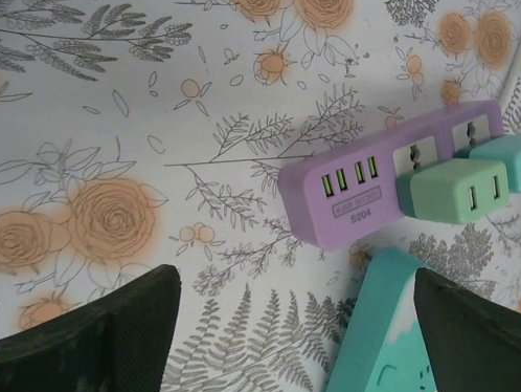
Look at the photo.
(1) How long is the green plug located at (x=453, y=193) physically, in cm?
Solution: 5.9 centimetres
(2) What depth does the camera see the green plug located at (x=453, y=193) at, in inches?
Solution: 8.1 inches
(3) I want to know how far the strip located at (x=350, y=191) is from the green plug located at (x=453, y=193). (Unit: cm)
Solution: 5.4 centimetres
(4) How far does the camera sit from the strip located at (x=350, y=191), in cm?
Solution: 23.0 centimetres
